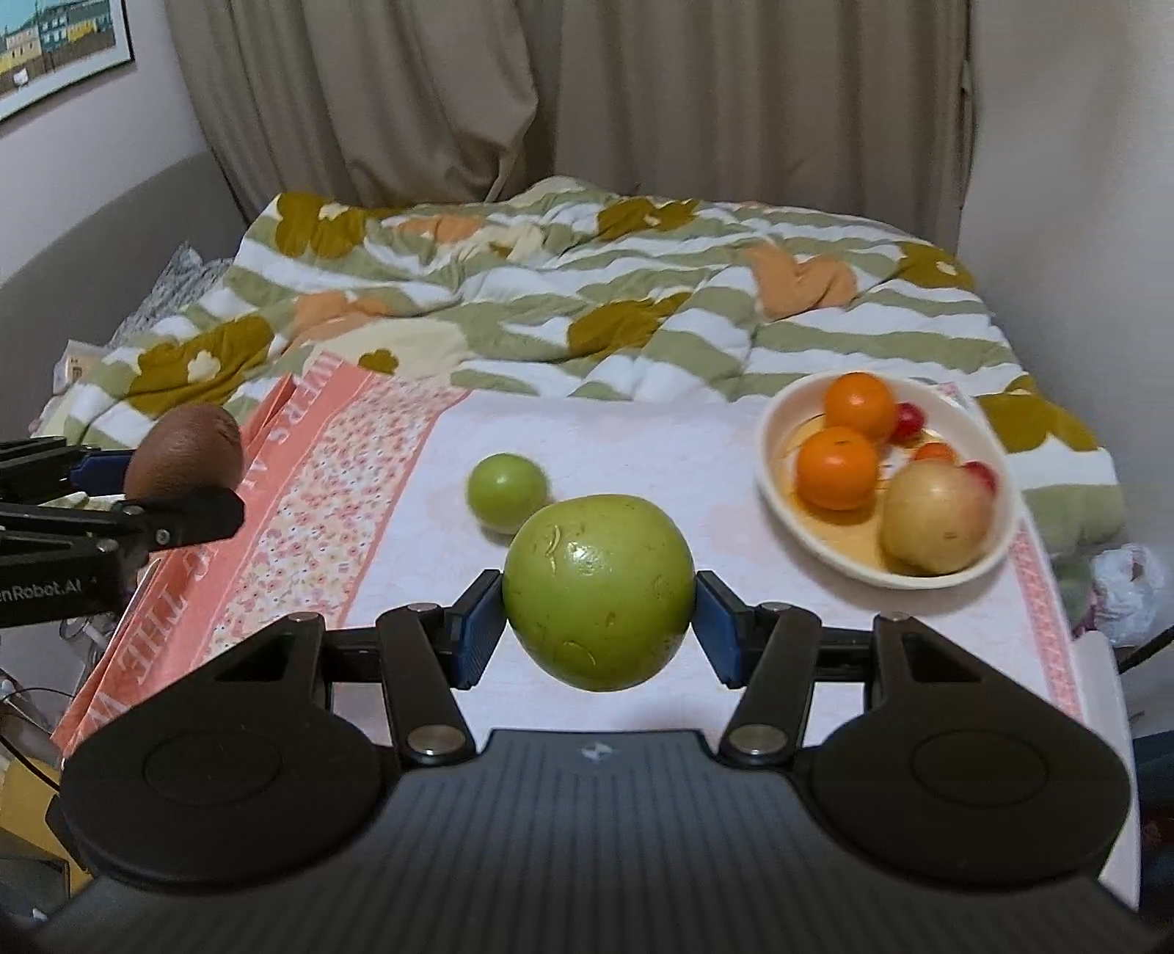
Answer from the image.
- Hey, how wide's the round green apple at pixel [596, 588]?
- About 4.5 cm across.
- What is the depth value of the round green apple at pixel [596, 588]?
- The round green apple at pixel [596, 588] sits about 11.8 cm away.
- Compute the depth of the bowl in camera coordinates.
- Its depth is about 33.3 cm.
